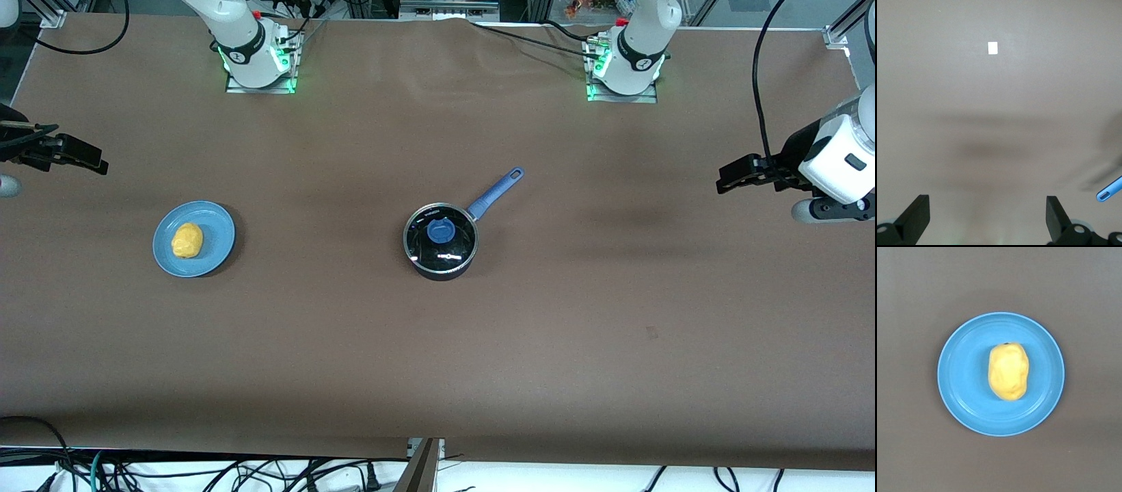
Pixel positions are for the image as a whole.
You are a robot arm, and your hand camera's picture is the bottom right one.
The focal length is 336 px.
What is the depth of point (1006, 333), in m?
0.519
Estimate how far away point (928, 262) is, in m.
0.501
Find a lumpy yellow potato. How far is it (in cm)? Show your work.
Position in the image: (1008, 373)
Opposite edges: (1008, 343), (1008, 400)
Size in the image = 400 - 343 = 57 px
Actual size ≈ 8.7 cm
Depth = focal length · actual size / size in the image = 336 · 8.7 / 57 = 51.3 cm
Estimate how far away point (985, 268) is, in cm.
50.2
